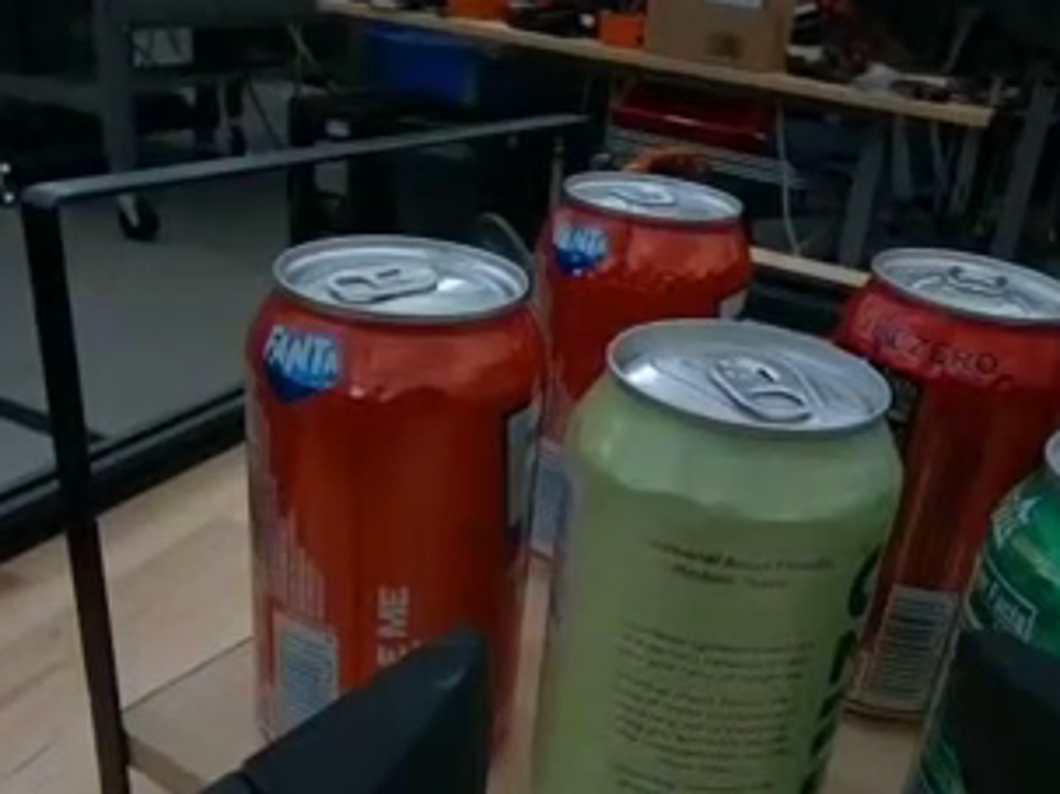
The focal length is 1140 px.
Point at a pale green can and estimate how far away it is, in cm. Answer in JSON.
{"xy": [736, 473], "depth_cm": 19.7}
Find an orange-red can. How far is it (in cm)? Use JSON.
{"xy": [393, 334], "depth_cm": 22.6}
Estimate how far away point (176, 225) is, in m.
3.485
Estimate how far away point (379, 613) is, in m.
0.247
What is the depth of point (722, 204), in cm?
34.9
